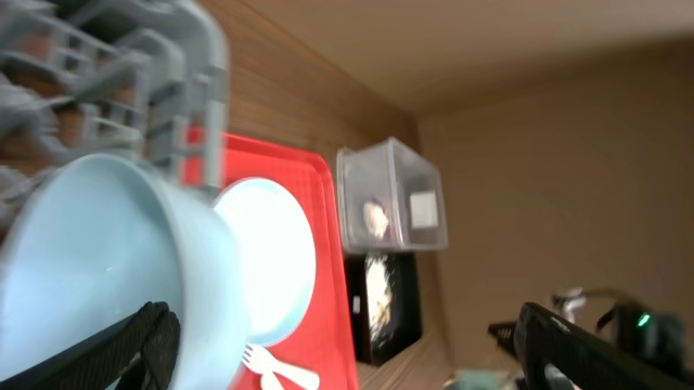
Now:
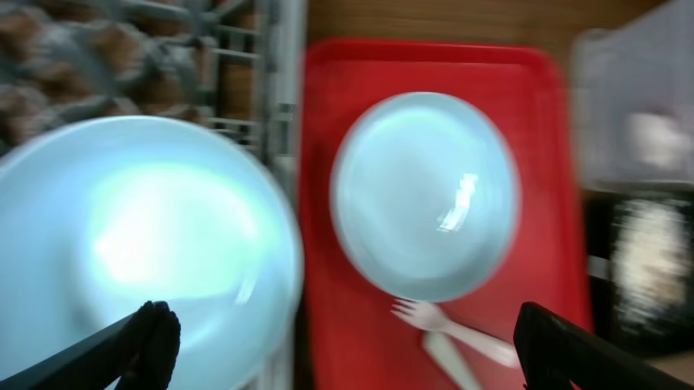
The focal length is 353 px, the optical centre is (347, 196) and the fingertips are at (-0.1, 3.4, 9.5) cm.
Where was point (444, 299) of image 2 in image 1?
[272, 343]
